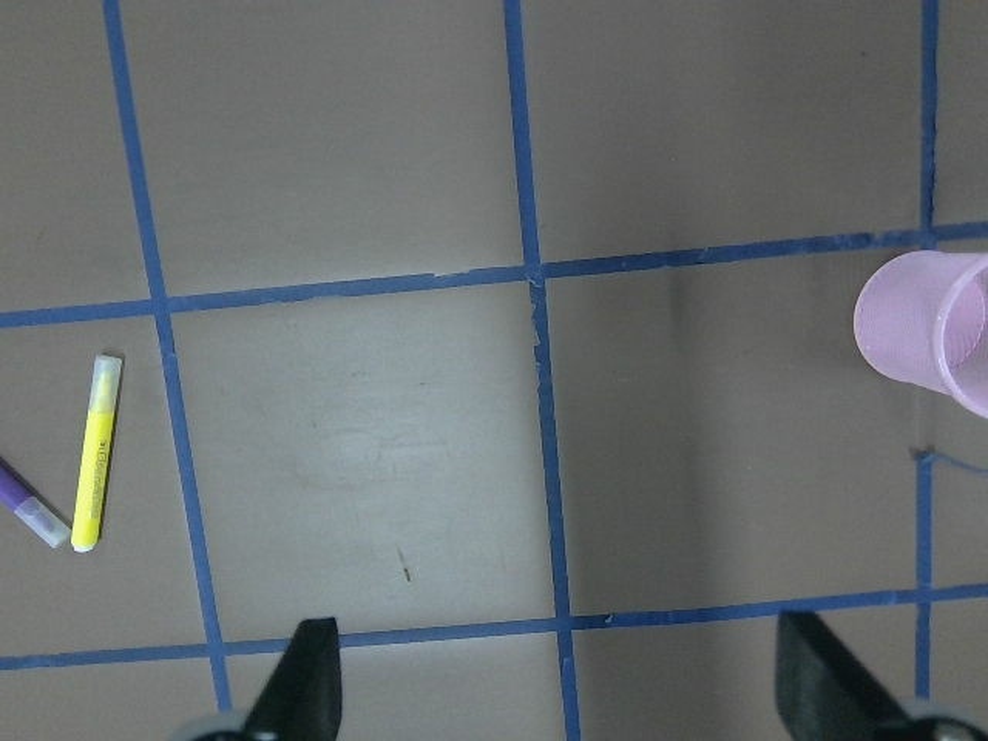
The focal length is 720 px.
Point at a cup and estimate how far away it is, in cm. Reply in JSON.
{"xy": [927, 331], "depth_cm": 35.8}
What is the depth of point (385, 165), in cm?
44.2
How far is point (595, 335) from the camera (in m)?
0.45
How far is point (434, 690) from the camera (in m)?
0.50
